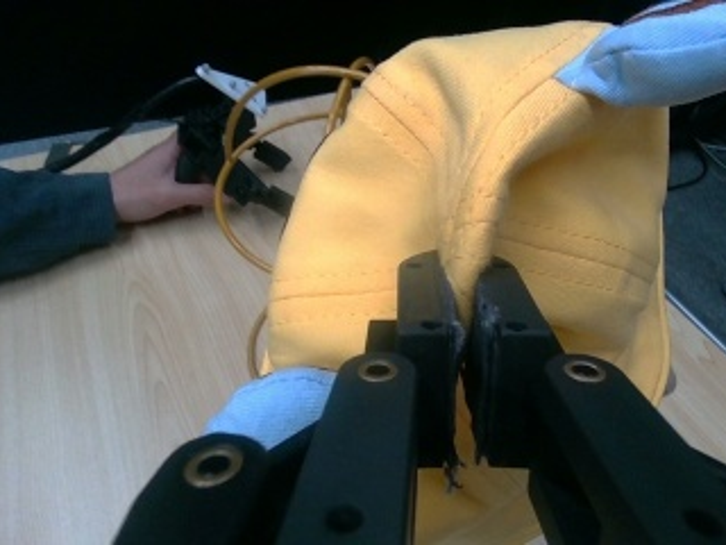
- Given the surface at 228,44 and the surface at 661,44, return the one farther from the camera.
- the surface at 228,44
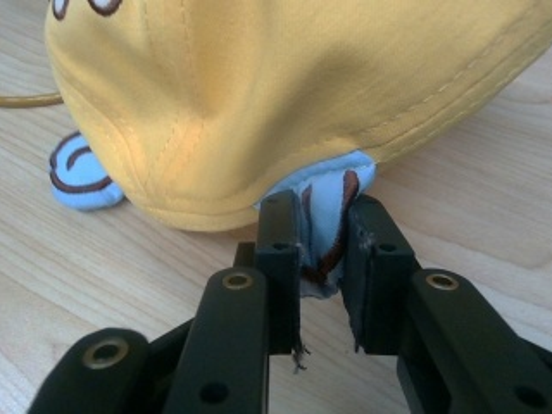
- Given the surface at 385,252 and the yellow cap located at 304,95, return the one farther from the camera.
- the yellow cap located at 304,95
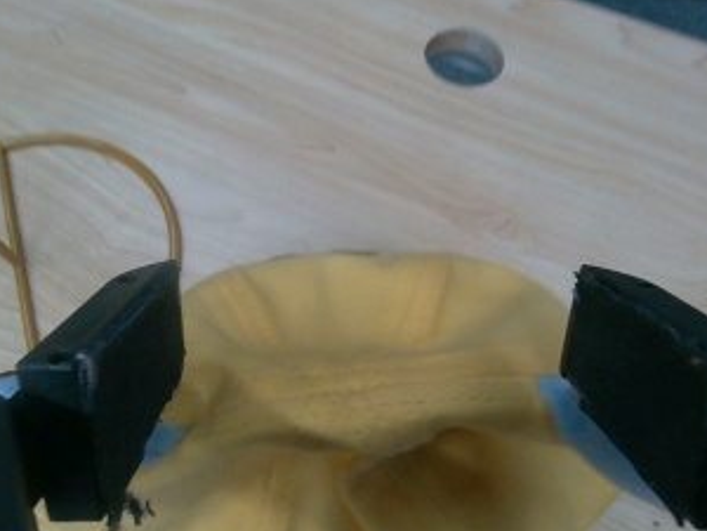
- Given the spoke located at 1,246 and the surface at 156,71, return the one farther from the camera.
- the surface at 156,71
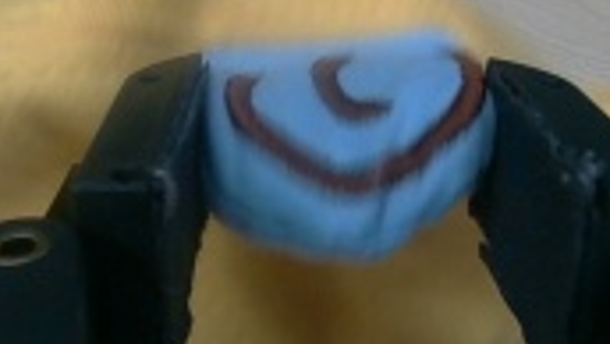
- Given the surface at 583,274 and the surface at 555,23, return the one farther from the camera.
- the surface at 555,23
